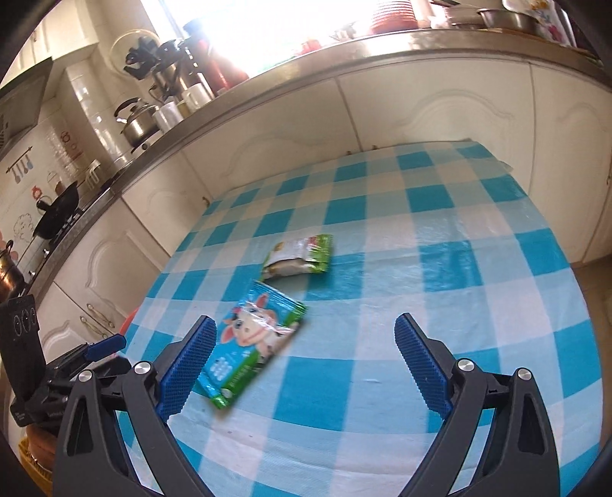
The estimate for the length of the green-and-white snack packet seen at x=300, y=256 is 2.9 inches.
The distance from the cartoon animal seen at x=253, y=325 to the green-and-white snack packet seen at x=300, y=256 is 3.2 inches.
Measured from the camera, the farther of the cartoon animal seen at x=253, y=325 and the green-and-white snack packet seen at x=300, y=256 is the green-and-white snack packet.
